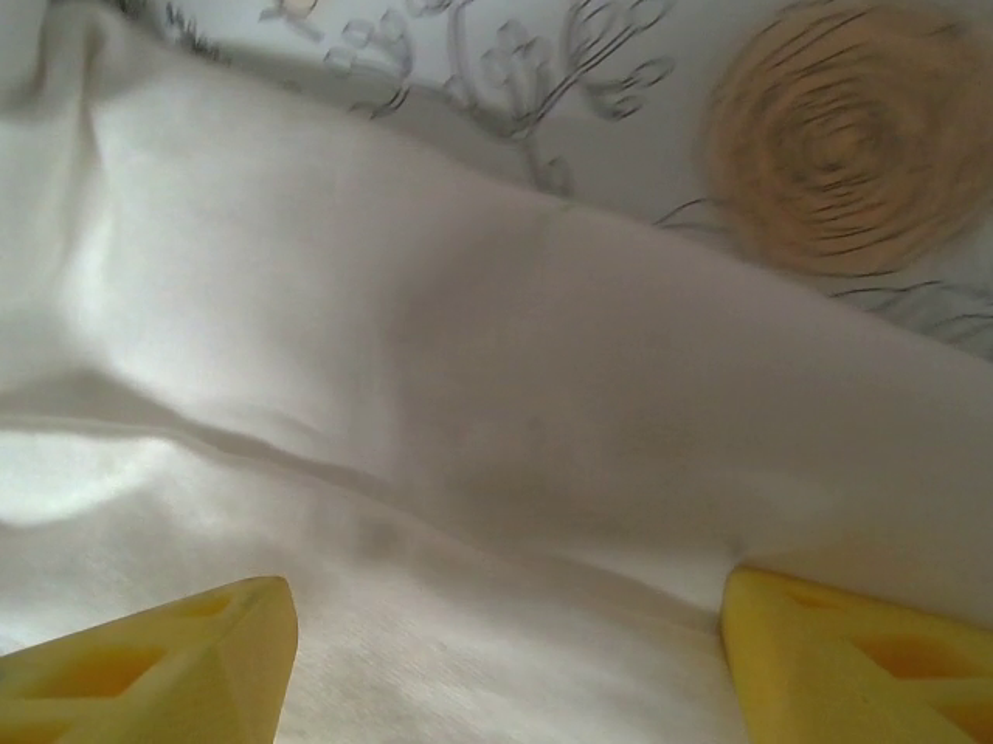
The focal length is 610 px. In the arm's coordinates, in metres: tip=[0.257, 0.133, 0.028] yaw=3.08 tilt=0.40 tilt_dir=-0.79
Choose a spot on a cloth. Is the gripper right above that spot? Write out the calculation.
Cloth: pixel (505, 417)
Where the gripper would land: (535, 553)
Error right in the picture ≈ -0.006 m
Error up in the picture ≈ 0.026 m
Picture right, in the arm's axes = (cos(yaw), sin(yaw)) = (cos(3.08), sin(3.08)) = (-0.998, 0.062)
Picture up, in the arm's axes = (-sin(yaw), cos(yaw)) = (-0.062, -0.998)
Move = error right × picture right + error up × picture up = -0.006 × (-0.998, 0.062) + 0.026 × (-0.062, -0.998) = (0.004, -0.026) m
Goal = tip + move = (0.257, 0.133) + (0.004, -0.026) = (0.261, 0.107) m
Distance to move = √(0.004² + (-0.026)²) = 0.026 m
Lined up (within 0.02 m)? 0.026 ≥ 0.02, so no
